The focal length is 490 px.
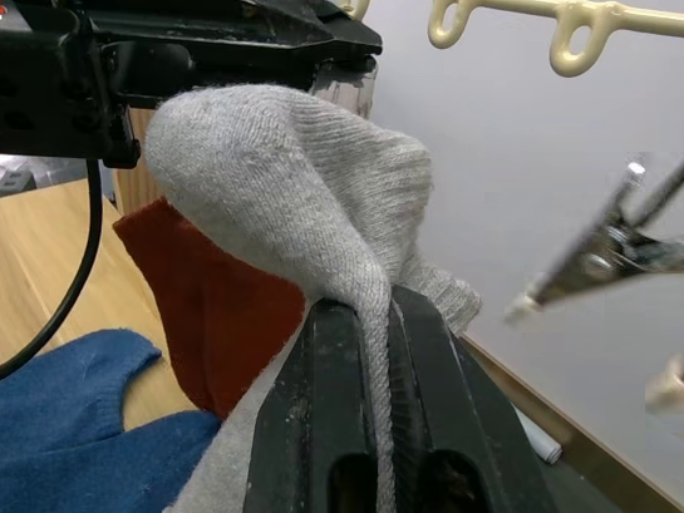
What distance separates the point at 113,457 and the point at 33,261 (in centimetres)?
23.4

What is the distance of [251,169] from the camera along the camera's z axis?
89 millimetres

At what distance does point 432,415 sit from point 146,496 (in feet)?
0.88

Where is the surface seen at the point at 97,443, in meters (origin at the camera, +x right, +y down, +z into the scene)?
(-0.147, 0.113, 0.291)

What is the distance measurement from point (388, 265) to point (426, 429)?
46mm

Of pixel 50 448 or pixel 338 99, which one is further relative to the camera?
pixel 50 448

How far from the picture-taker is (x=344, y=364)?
0.227ft

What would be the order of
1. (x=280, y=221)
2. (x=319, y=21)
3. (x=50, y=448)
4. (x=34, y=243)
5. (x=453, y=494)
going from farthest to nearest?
(x=34, y=243) → (x=50, y=448) → (x=319, y=21) → (x=280, y=221) → (x=453, y=494)

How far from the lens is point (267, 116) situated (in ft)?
0.30

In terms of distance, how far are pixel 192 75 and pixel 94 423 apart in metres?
0.27

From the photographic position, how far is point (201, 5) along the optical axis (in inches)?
4.62

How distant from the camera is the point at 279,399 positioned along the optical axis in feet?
0.22

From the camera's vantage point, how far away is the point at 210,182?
0.294 feet

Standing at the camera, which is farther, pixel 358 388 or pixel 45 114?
pixel 45 114

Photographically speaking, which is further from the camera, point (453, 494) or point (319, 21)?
point (319, 21)

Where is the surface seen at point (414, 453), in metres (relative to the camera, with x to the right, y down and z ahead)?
(0.009, 0.025, 0.063)

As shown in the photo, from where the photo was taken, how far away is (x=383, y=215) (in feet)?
0.35

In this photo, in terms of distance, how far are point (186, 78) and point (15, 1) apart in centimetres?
4.0

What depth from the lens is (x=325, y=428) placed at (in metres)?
0.06

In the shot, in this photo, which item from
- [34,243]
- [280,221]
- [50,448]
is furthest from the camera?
[34,243]

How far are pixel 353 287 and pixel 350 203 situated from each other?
2.7 centimetres

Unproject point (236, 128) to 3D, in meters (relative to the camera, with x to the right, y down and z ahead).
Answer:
(-0.019, -0.023, 0.089)

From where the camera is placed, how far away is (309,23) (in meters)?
0.12
